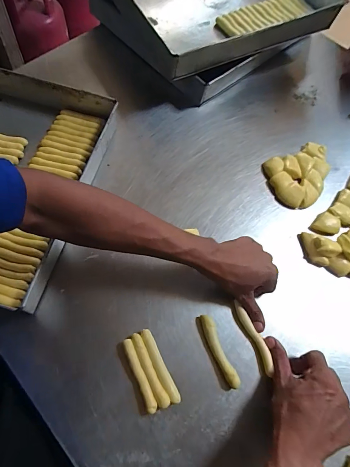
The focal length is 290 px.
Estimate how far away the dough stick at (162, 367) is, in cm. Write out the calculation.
Edges: (143, 329), (177, 403)
True size: about 11.8 cm
Size in the image = sqrt((177 - 143)^2 + (403 - 329)^2) = 81 px
Depth = focal length * true size / size in the image = 290 * 11.8 / 81 = 42.2 cm
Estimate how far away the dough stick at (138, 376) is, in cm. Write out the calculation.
Edges: (126, 339), (153, 413)
True size: about 11.2 cm
Size in the image = sqrt((153 - 126)^2 + (413 - 339)^2) = 79 px
Depth = focal length * true size / size in the image = 290 * 11.2 / 79 = 41.1 cm
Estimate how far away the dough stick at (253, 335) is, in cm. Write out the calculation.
Edges: (236, 301), (271, 377)
True size: about 12.6 cm
Size in the image = sqrt((271 - 236)^2 + (377 - 301)^2) = 84 px
Depth = focal length * true size / size in the image = 290 * 12.6 / 84 = 43.5 cm
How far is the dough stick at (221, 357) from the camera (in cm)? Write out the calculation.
Edges: (202, 315), (236, 389)
True size: about 11.9 cm
Size in the image = sqrt((236 - 202)^2 + (389 - 315)^2) = 81 px
Depth = focal length * true size / size in the image = 290 * 11.9 / 81 = 42.6 cm
